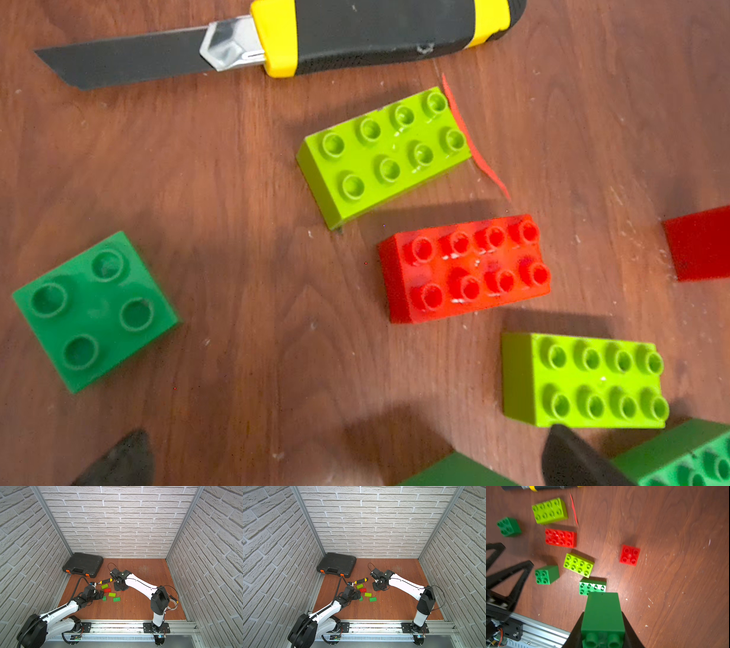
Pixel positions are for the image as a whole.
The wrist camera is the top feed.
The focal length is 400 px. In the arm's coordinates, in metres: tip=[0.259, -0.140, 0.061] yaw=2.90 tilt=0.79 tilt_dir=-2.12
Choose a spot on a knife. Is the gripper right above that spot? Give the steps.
Knife: pixel (344, 19)
Spot straight below the gripper: (311, 404)
Gap right in the picture: about 0.007 m
Gap up in the picture: about 0.140 m
Picture right, in the arm's axes = (cos(yaw), sin(yaw)) = (cos(2.90), sin(2.90)) = (-0.971, 0.239)
Picture up, in the arm's axes = (-sin(yaw), cos(yaw)) = (-0.239, -0.971)
Move = gap right * picture right + gap up * picture up = 0.007 * (-0.971, 0.239) + 0.140 * (-0.239, -0.971) = (-0.040, -0.134) m
Target = tip + move = (0.259, -0.140) + (-0.040, -0.134) = (0.219, -0.274) m
Distance to move = sqrt((-0.040)^2 + (-0.134)^2) = 0.140 m
Lined up (within 0.02 m)? 0.140 >= 0.02, so no
